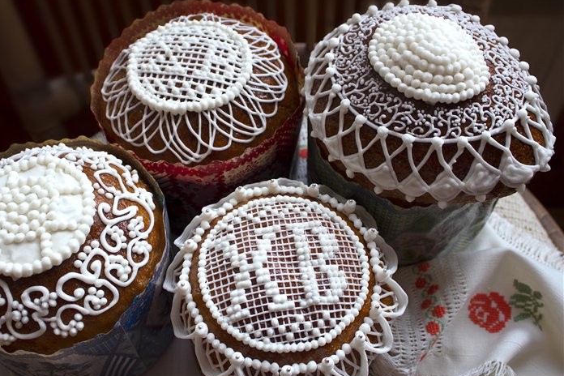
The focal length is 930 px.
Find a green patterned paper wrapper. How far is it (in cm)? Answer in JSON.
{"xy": [407, 222], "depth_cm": 53.2}
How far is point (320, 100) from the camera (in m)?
0.521
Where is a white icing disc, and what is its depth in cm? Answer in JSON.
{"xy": [282, 274], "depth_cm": 49.1}
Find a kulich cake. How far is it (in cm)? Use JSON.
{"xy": [424, 109], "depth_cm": 49.2}
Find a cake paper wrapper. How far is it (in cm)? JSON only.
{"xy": [101, 348], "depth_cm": 49.6}
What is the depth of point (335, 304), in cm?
48.5
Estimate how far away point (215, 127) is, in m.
0.531
